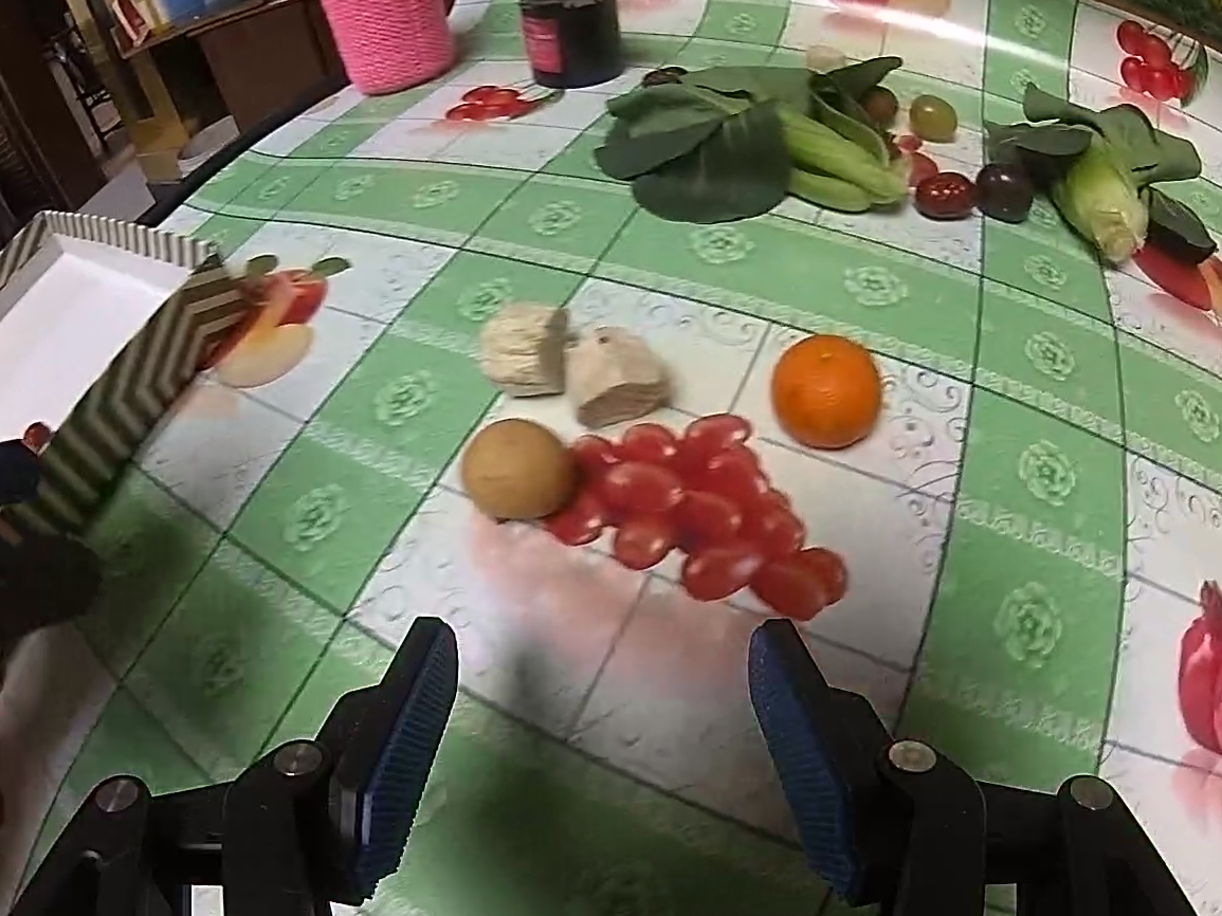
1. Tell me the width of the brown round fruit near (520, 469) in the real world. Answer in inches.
1.2 in
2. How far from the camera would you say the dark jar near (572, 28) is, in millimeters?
305 mm
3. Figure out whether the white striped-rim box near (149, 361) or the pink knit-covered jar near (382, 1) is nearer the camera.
the white striped-rim box
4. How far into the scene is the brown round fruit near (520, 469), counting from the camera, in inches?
6.2 in
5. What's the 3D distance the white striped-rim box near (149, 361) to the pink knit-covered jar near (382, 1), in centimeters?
28.1 cm
